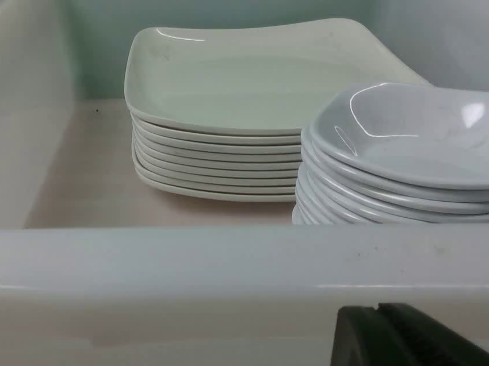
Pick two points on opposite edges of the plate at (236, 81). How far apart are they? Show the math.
Real span ≈ 25.1 cm
Edge pixels: (124, 86), (413, 71)
Span in the image = √((413 - 124)² + (86 - 71)²) = 289 px
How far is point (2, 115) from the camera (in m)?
0.375
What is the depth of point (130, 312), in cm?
13.2
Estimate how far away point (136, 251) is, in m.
0.139
